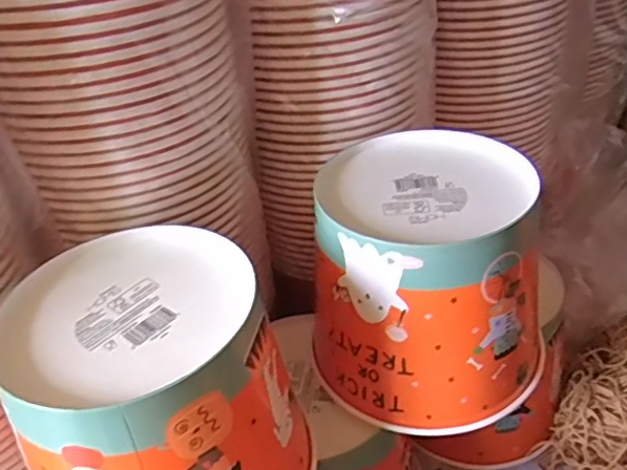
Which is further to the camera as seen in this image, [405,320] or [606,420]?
[606,420]

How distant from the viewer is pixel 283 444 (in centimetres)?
31.6

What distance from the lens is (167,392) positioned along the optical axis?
254 millimetres

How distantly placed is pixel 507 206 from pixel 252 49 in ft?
0.616

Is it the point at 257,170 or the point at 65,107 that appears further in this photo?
the point at 257,170

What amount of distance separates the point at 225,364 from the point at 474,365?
155 mm

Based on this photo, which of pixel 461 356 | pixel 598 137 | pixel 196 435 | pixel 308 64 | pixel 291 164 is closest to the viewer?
pixel 196 435

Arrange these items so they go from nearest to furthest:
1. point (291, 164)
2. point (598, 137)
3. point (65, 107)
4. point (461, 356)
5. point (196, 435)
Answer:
point (196, 435), point (65, 107), point (461, 356), point (291, 164), point (598, 137)

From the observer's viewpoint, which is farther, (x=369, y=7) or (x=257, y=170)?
(x=257, y=170)

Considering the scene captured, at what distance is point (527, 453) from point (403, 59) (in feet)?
1.088

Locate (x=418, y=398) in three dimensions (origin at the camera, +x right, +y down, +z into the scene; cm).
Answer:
(6.3, 9.8, 35.9)

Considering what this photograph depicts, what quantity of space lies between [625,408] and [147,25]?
1.414ft

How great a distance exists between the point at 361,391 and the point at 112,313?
163 mm

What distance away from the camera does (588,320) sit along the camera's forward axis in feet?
1.735

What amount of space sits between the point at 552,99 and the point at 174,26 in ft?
1.178

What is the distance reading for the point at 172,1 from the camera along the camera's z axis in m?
0.305

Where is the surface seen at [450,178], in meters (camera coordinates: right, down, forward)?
(0.085, -0.035, 0.371)

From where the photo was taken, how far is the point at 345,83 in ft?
1.320

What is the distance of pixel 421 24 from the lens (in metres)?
0.407

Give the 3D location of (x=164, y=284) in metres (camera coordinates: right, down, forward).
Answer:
(-0.079, 0.027, 0.314)

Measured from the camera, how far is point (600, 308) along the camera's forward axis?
0.530 metres

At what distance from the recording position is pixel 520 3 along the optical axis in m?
0.463

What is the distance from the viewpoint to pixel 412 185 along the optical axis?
37.2 cm
